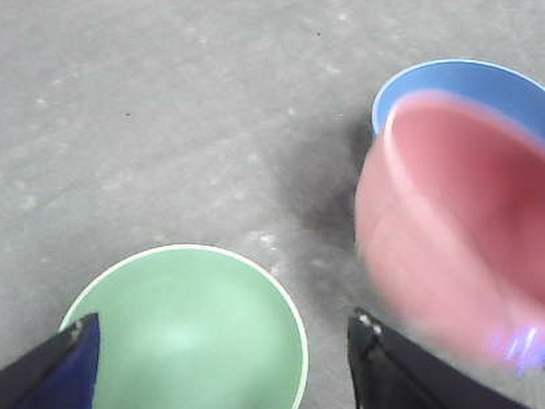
Looking down the gripper's axis, how far ahead of the tips is the green bowl at (x=202, y=368) (cm)?
23.3 cm
What's the approach distance from the fingertips to the blue bowl at (x=503, y=89) (cm)?
38.1 cm
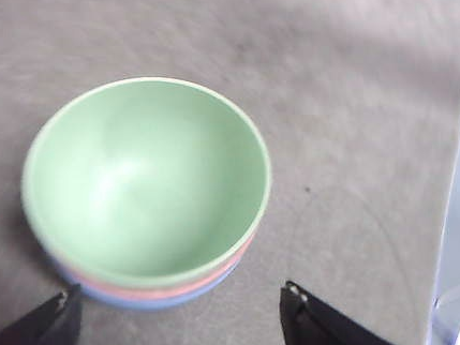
Looking down the gripper's axis, how far ahead of the tips is the green bowl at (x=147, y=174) (cm)?
26.0 cm
